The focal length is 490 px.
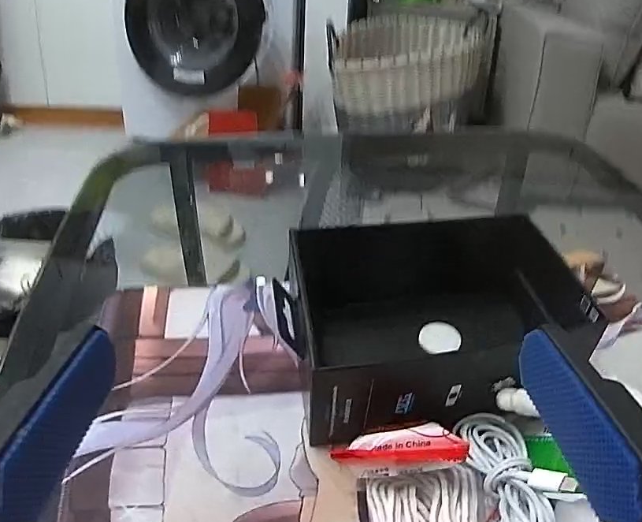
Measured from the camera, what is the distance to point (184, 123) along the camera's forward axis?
1425 mm

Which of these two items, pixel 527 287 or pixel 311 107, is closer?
pixel 527 287

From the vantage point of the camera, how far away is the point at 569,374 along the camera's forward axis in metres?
0.088

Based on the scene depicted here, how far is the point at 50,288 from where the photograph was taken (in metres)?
0.357

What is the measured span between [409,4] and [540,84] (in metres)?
0.530

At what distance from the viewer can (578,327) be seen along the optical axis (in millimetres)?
259

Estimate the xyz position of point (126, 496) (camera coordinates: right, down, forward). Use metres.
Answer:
(-0.104, 0.132, 0.228)

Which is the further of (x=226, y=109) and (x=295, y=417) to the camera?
(x=226, y=109)

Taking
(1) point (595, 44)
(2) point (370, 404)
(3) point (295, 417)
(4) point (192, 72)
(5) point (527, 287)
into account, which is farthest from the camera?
(4) point (192, 72)

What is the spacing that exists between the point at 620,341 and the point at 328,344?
0.225 m

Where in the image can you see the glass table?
[181, 215]

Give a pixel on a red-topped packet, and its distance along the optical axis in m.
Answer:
(398, 448), 0.210 m

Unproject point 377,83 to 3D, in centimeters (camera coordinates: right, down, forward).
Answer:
(13.6, -41.8, 109.0)

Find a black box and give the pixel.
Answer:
[425,294]

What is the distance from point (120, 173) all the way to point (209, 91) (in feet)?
2.833

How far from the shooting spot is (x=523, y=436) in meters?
0.254

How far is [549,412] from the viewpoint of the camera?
97mm

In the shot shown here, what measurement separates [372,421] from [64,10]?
66.92 inches

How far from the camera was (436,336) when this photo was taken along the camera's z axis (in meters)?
0.316

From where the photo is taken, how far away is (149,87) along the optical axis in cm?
139.3
